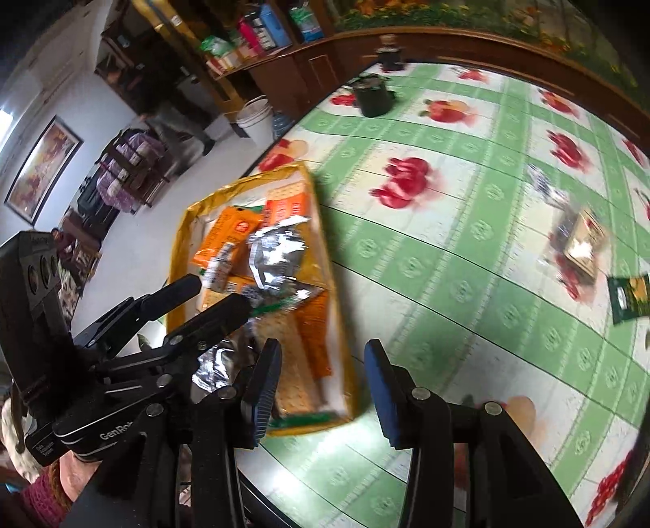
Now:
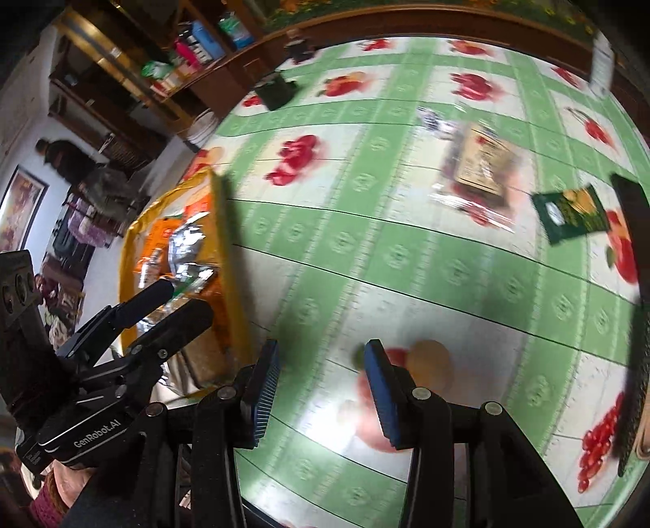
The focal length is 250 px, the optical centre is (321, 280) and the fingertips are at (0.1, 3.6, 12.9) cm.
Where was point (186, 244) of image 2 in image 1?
[280, 251]
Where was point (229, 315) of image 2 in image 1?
[329, 344]
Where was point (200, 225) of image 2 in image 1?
[298, 231]
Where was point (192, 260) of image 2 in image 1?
[289, 274]
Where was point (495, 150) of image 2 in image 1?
[597, 236]
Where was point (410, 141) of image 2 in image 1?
[522, 197]
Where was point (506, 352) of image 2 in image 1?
[570, 410]
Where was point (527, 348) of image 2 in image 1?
[583, 408]
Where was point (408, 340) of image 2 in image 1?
[508, 395]
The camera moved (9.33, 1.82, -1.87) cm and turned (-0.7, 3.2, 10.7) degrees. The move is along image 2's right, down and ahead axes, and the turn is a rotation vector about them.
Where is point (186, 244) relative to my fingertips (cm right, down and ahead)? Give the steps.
Same point in image 1: (280, 251)
Lens distortion: too large to triangulate
Depth ≈ 24.4 cm
Right of the camera ≈ -14.7 cm
Down from the camera ≈ -3.9 cm
Offset = (right, down, depth) − fingertips = (-14.7, -3.9, 24.4) − (0.1, 3.6, 12.9) = (-14.8, -7.5, 11.5) cm
Would the fingertips close on that exact spot? no
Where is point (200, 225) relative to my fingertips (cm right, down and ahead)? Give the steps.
Same point in image 1: (298, 231)
Lens distortion: too large to triangulate
Depth ≈ 25.2 cm
Right of the camera ≈ -13.5 cm
Down from the camera ≈ -6.2 cm
Offset = (right, down, depth) − fingertips = (-13.5, -6.2, 25.2) − (0.1, 3.6, 12.9) = (-13.6, -9.8, 12.3) cm
Would the fingertips close on that exact spot? no
